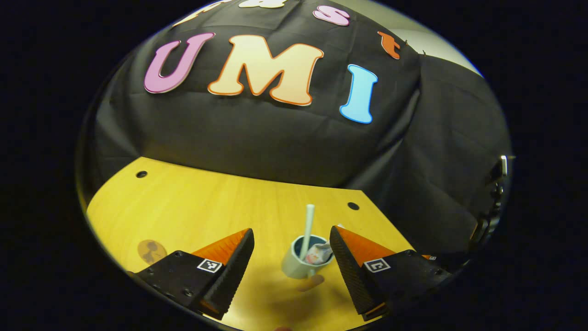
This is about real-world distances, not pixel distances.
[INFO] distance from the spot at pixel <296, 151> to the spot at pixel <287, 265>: 42.7 centimeters
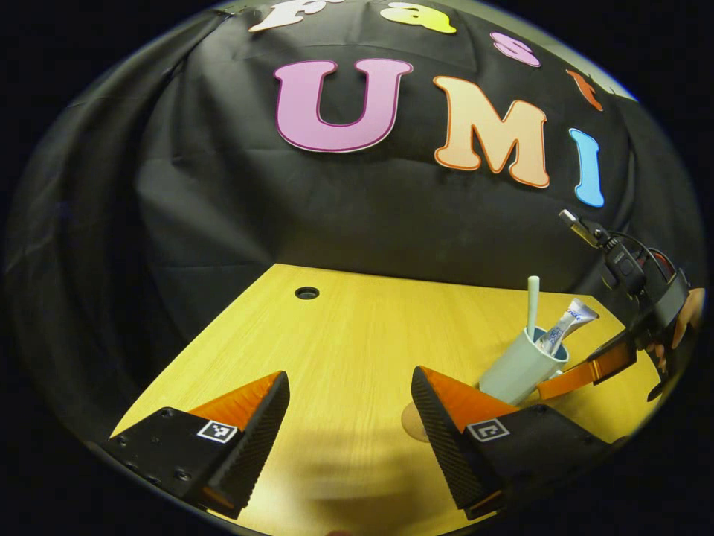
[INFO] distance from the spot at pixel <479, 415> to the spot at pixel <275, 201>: 57.6 centimeters
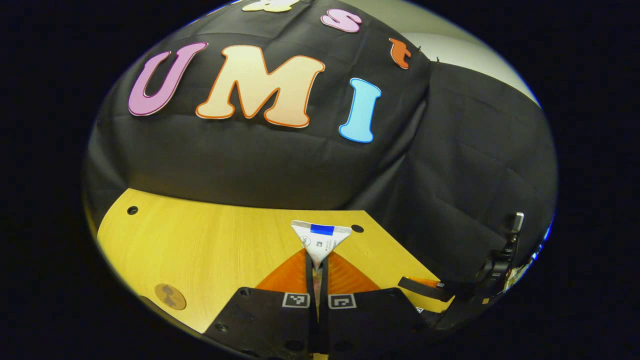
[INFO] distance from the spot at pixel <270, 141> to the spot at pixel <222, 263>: 40.9 centimeters
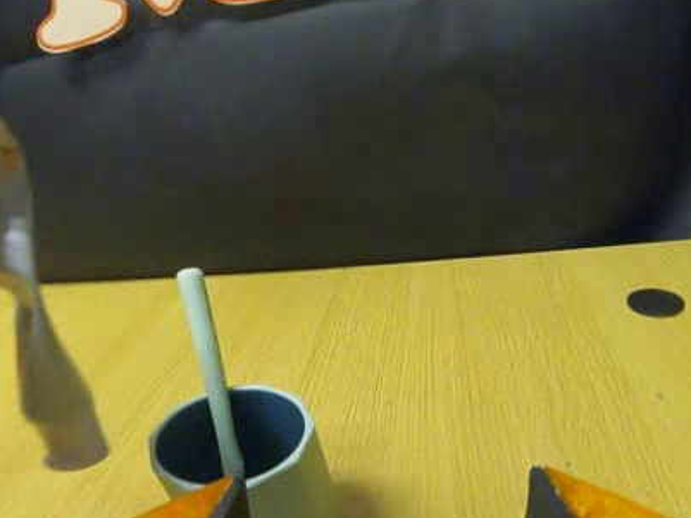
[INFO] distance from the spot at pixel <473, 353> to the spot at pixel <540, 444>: 12.0 centimeters
